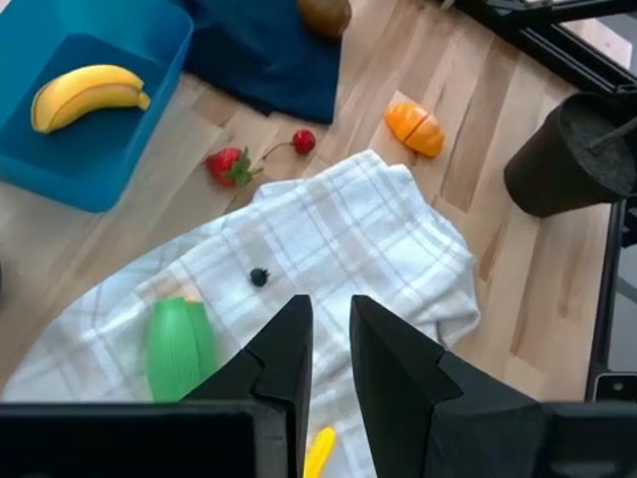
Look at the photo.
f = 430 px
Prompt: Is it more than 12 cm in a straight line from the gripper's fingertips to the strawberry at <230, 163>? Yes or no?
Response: yes

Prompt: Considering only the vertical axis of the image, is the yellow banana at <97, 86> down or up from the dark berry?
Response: up

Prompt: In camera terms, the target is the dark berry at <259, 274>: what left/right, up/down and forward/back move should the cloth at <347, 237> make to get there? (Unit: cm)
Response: left 7.5 cm; down 3.0 cm; back 5.1 cm

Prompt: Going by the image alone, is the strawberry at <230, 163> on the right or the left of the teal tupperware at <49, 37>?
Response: right

